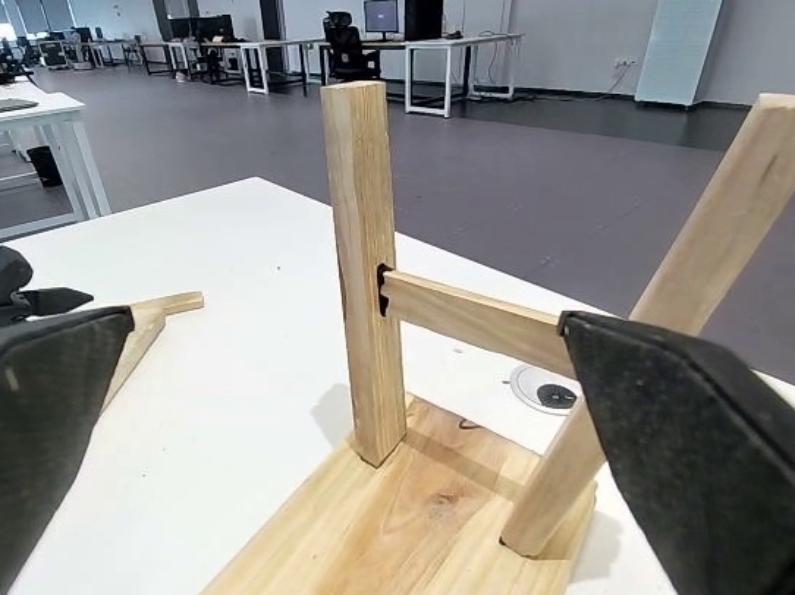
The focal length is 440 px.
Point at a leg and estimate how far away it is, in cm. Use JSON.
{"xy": [355, 106], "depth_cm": 20.9}
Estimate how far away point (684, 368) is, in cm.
6.3
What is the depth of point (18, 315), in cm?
38.3
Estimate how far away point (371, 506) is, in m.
0.247
